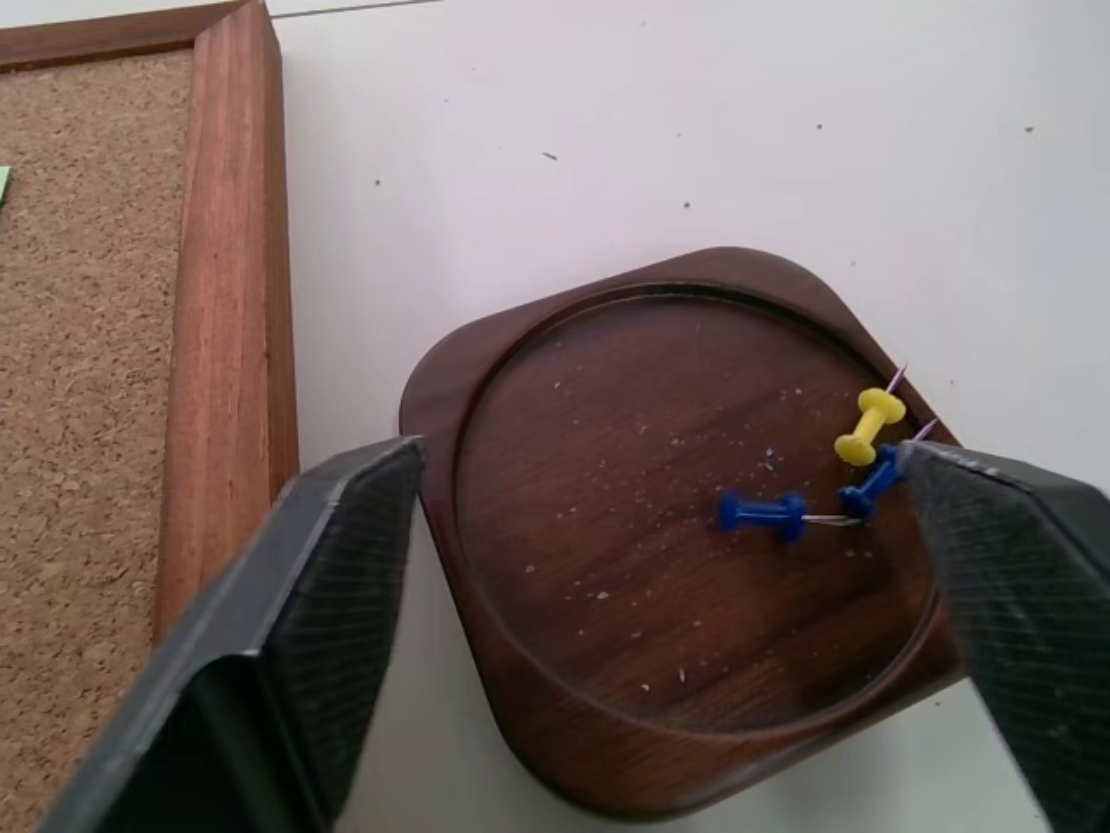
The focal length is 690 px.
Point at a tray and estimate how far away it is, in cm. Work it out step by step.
Location: (521, 523)
Edges: (608, 279), (767, 776)
Size in the image = sqrt((767 - 608)^2 + (776 - 279)^2) = 522 px
Actual size ≈ 9.7 cm
Depth = focal length * actual size / size in the image = 690 * 9.7 / 522 = 12.8 cm
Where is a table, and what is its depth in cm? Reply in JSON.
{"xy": [573, 155], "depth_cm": 18.1}
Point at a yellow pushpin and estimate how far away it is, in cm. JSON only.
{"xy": [866, 424], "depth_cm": 12.8}
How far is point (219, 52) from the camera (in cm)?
18.5
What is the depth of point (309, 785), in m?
0.063
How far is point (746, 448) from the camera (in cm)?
13.0
